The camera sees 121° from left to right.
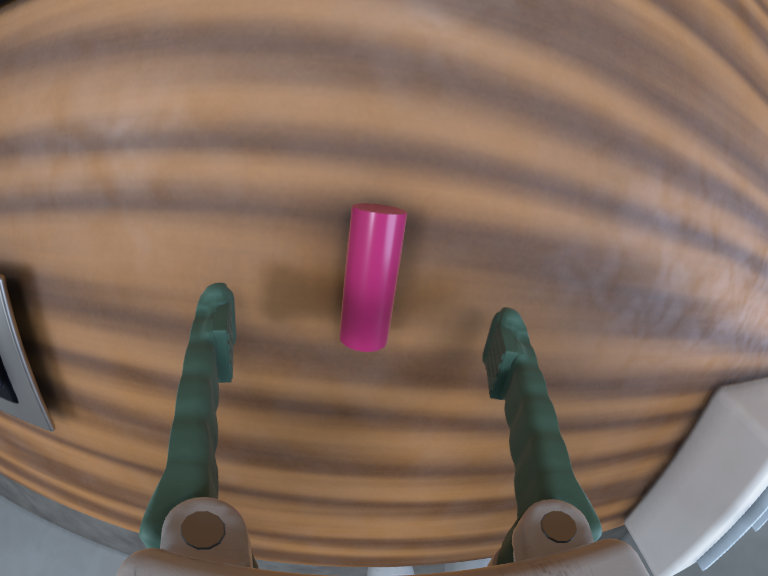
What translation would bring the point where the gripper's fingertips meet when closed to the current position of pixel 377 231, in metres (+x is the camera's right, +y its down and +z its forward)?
(0.007, -0.043, -0.017)

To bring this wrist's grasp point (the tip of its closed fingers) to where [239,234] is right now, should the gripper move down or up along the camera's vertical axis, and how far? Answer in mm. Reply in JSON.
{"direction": "up", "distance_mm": 46}

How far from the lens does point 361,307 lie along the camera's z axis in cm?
17.3

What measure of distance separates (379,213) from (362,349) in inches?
2.71

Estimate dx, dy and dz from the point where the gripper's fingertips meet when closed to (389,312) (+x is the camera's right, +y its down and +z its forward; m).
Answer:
(0.012, -0.006, 0.005)

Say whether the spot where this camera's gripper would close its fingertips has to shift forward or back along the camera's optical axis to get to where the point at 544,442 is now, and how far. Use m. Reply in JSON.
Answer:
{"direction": "back", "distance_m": 0.081}

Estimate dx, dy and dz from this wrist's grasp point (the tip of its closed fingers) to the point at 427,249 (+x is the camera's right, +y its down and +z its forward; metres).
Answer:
(0.033, -0.038, 0.015)

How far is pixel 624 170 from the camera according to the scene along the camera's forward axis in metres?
0.180

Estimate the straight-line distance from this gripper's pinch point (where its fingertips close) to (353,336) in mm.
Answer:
9

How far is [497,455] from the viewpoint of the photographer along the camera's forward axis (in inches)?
10.27

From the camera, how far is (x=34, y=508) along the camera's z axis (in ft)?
5.395

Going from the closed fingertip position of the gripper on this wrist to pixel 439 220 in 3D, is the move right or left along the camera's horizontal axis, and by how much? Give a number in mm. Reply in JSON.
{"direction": "right", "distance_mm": 38}

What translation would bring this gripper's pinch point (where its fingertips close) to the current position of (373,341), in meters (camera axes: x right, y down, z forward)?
(0.004, 0.009, 0.005)

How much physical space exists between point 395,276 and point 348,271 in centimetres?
2.3

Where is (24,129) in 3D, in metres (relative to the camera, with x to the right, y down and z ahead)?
(-0.231, -0.102, 0.135)

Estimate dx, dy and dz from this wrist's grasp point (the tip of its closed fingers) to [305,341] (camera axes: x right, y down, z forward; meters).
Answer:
(-0.036, 0.013, 0.031)

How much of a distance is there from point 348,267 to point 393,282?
23 mm

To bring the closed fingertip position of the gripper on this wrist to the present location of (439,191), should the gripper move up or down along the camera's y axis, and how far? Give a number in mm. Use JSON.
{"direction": "up", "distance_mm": 67}

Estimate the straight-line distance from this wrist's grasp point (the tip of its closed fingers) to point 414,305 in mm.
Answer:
39

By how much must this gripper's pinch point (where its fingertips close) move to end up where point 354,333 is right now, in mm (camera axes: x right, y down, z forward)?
(-5, 4, 3)
